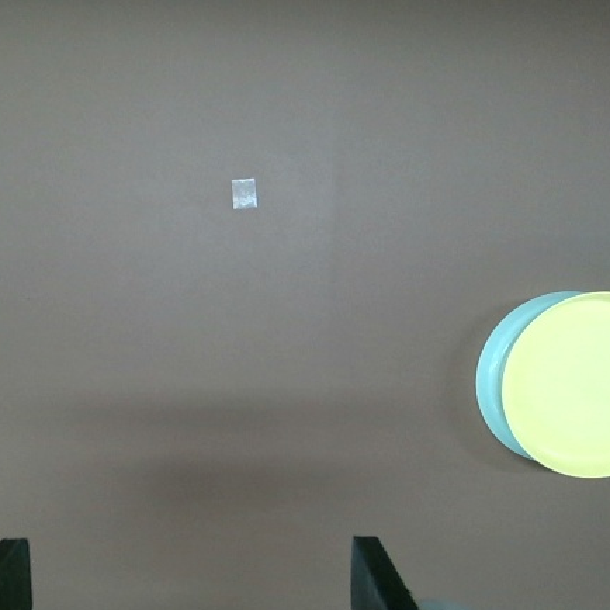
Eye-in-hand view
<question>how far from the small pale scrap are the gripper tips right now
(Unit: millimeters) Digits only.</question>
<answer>443</answer>
